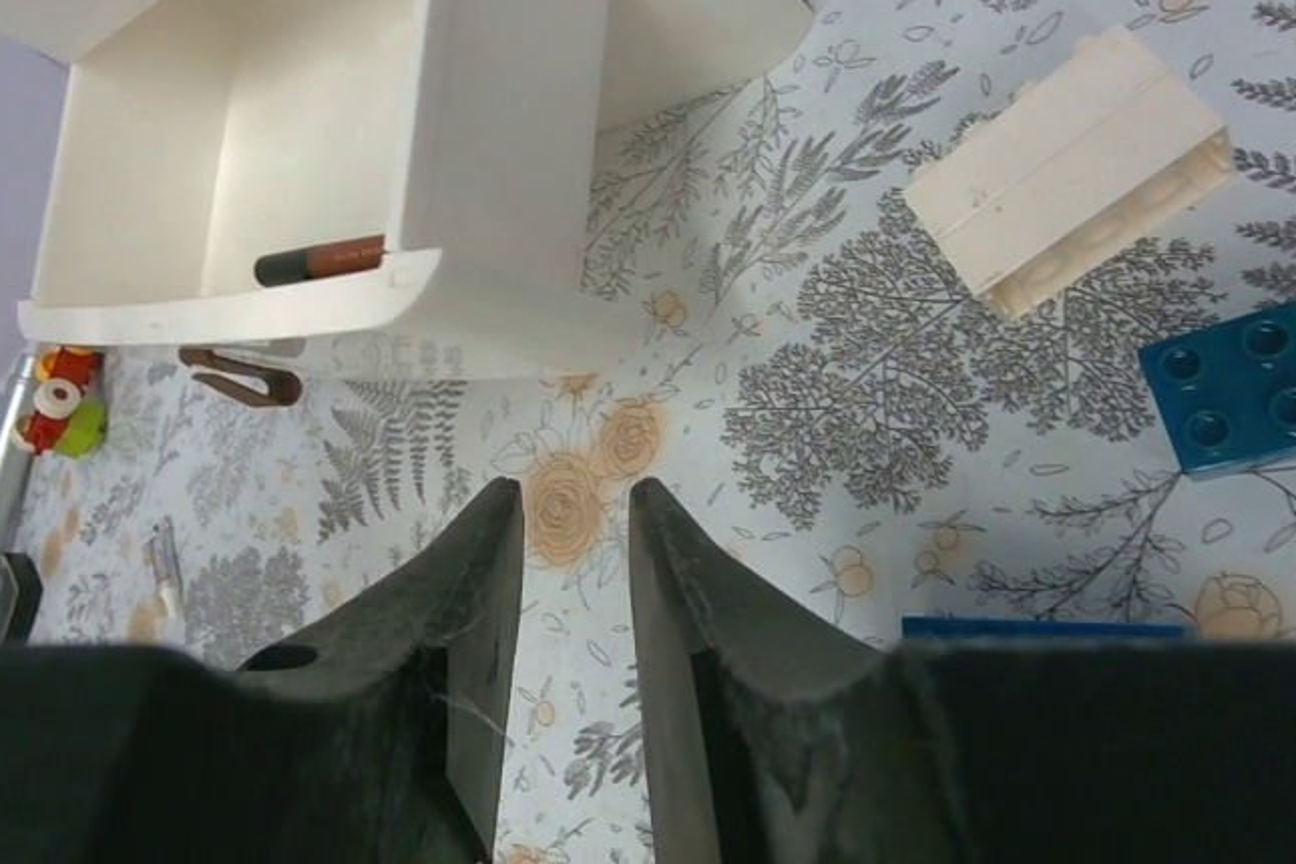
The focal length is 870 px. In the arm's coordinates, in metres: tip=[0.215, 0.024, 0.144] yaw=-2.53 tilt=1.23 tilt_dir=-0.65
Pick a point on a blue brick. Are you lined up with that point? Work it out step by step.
Blue brick: at (1288, 380)
Where the gripper would land, going straight down: (894, 541)
Offset right in the image ≈ 0.097 m
Offset up in the image ≈ 0.029 m
Image right, in the arm's axes = (cos(yaw), sin(yaw)) = (cos(-2.53), sin(-2.53)) = (-0.819, -0.574)
Image up, in the arm's axes = (-sin(yaw), cos(yaw)) = (0.574, -0.819)
Move = offset right × image right + offset up × image up = 0.097 × (-0.819, -0.574) + 0.029 × (0.574, -0.819) = (-0.063, -0.079) m
New position = tip + move = (0.215, 0.024) + (-0.063, -0.079) = (0.152, -0.055) m
Distance to move = √((-0.063)² + (-0.079)²) = 0.101 m
Lined up (within 0.02 m)? 0.101 ≥ 0.02, so no
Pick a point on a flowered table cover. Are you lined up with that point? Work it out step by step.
Flowered table cover: at (911, 447)
Where the gripper would land, going straight down: (894, 541)
Offset right in the image ≈ 0.007 m
Offset up in the image ≈ 0.028 m
Image right, in the arm's axes = (cos(yaw), sin(yaw)) = (cos(-2.53), sin(-2.53)) = (-0.819, -0.574)
Image up, in the arm's axes = (-sin(yaw), cos(yaw)) = (0.574, -0.819)
Move = offset right × image right + offset up × image up = 0.007 × (-0.819, -0.574) + 0.028 × (0.574, -0.819) = (0.010, -0.027) m
New position = tip + move = (0.215, 0.024) + (0.010, -0.027) = (0.225, -0.003) m
Distance to move = √(0.010² + (-0.027)²) = 0.029 m
Lined up (within 0.02 m)? 0.029 ≥ 0.02, so no
